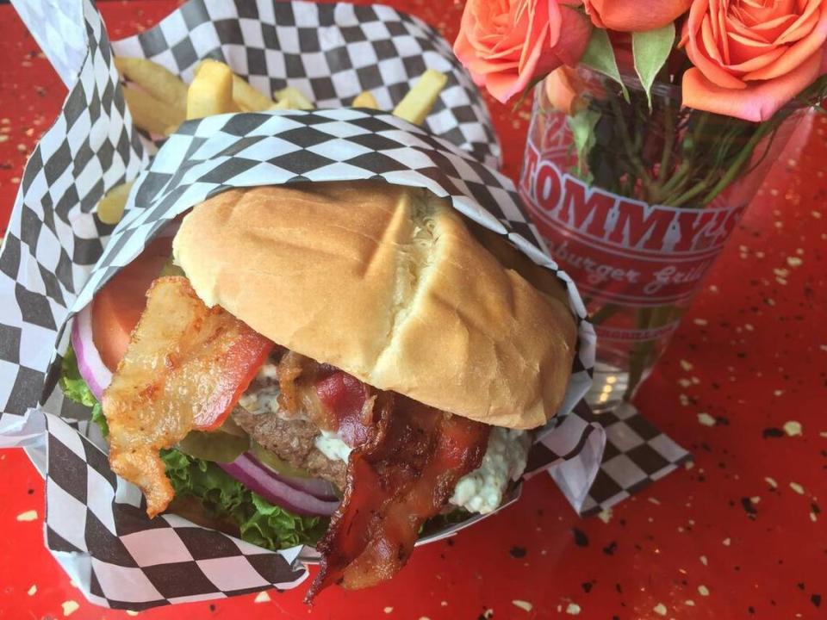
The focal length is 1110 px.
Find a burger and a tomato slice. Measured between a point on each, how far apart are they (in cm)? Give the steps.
Burger: pixel (323, 370), depth: about 30.3 cm
Tomato slice: pixel (125, 300), depth: about 32.7 cm
Offset across the image: about 6.3 cm
Depth offset = 32.7 - 30.3 = 2.4 cm
Distance = sqrt(offset across the image^2 + depth offset^2) = sqrt(6.3^2 + 2.4^2) = 6.7 cm
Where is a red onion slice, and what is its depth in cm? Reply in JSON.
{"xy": [276, 488], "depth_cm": 32.2}
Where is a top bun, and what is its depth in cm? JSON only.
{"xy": [387, 294], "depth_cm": 29.1}
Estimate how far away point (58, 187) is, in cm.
34.7
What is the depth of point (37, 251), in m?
0.34
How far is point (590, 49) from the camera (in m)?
0.29
